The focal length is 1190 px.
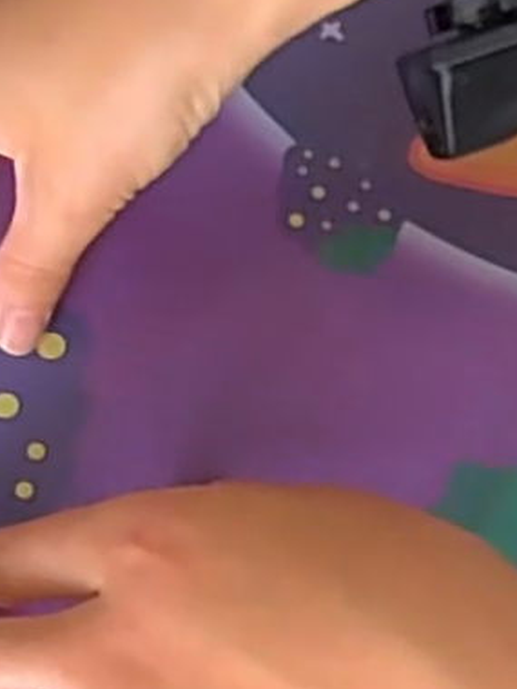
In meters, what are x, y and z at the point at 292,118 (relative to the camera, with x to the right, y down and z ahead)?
(0.010, -0.066, 0.361)

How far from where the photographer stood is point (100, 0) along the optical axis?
0.870ft

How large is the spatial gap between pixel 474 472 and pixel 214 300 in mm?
86

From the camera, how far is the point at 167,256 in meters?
0.34

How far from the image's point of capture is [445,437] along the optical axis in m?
0.33

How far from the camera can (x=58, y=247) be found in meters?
0.30

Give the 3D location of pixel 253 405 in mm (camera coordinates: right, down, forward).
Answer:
(-2, 17, 330)

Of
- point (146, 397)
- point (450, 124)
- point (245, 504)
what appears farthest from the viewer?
point (146, 397)

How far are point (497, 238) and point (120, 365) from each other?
11.4cm

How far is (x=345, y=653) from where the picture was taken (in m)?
0.22

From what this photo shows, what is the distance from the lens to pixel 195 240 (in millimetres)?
346

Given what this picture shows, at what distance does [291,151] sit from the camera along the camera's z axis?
35.8 centimetres

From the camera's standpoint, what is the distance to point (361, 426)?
12.93 inches

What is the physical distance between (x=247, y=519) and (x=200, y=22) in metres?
0.11

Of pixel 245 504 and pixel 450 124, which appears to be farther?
pixel 450 124

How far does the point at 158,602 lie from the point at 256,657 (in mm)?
24

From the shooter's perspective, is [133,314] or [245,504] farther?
[133,314]

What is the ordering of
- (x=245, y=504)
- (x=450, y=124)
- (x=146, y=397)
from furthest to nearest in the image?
(x=146, y=397), (x=450, y=124), (x=245, y=504)

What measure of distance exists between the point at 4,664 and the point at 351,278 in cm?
15.5

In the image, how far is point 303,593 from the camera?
22.5 centimetres

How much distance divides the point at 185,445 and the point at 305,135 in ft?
0.33

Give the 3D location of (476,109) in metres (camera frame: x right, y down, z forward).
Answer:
(0.051, -0.055, 0.291)
